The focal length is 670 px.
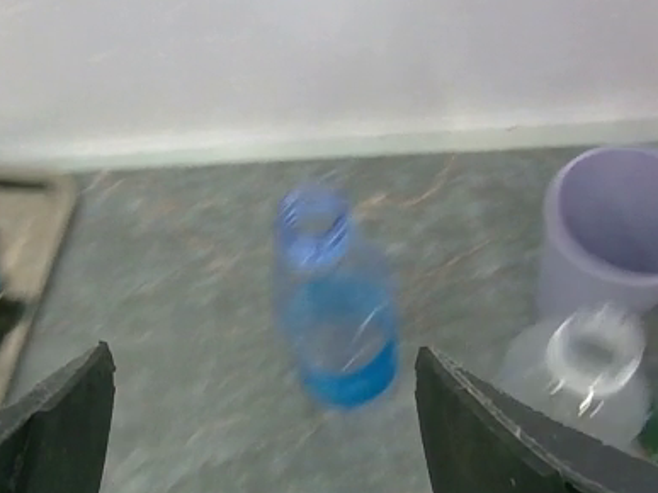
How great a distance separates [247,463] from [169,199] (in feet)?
0.769

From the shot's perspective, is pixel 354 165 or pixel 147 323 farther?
pixel 354 165

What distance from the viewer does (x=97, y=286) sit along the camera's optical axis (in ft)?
1.722

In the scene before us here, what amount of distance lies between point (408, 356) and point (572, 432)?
375 millimetres

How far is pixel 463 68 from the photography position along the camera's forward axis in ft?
1.720

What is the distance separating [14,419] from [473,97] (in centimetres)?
50.5

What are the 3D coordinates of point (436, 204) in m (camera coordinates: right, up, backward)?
(0.083, 0.032, -0.531)

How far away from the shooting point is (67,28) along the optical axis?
1.599ft

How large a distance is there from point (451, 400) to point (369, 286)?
0.723 feet

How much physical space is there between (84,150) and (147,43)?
141mm

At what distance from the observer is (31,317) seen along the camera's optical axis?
1.676 ft

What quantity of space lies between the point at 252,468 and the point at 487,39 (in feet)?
1.146

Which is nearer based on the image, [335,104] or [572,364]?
[572,364]

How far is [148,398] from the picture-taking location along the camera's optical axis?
47.4 centimetres

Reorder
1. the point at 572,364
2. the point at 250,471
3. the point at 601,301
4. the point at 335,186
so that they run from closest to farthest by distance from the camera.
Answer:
the point at 572,364, the point at 601,301, the point at 250,471, the point at 335,186

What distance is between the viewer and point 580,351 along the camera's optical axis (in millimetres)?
259

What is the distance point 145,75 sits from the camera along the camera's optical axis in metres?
0.528

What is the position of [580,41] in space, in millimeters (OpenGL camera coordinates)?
(182, 148, -502)

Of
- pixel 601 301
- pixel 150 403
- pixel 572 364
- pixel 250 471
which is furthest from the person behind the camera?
pixel 150 403

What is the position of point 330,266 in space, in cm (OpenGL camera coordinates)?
(0.0, -0.9, -30.0)

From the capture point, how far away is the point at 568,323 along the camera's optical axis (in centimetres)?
26.2

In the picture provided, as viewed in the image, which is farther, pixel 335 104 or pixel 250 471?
pixel 335 104

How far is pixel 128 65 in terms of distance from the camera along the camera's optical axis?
1.703 ft
